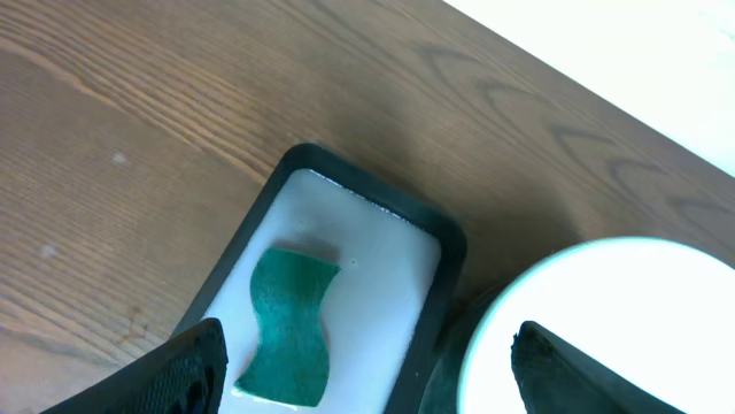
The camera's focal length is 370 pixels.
Estimate the distance from the camera to the spot at pixel (x=368, y=327). [inches] 13.2
Checking: how far is the spot at pixel (x=192, y=231) from my camera right now, in inches? 12.8
Checking: how far is the spot at pixel (x=544, y=70) from my camera right now, in inches? 19.9
need distance the spot at pixel (x=439, y=376) to the spot at pixel (x=544, y=70)
[inches] 16.4
Camera-to-spot at pixel (x=209, y=297) range, in inches? 11.7
What is the distance between the camera and the spot at pixel (x=244, y=182), in inches? 13.8
What's the depth to the spot at pixel (x=439, y=376), in inches? 13.2
Give the depth of the spot at pixel (x=343, y=178) relative to the camera. [inches] 14.2
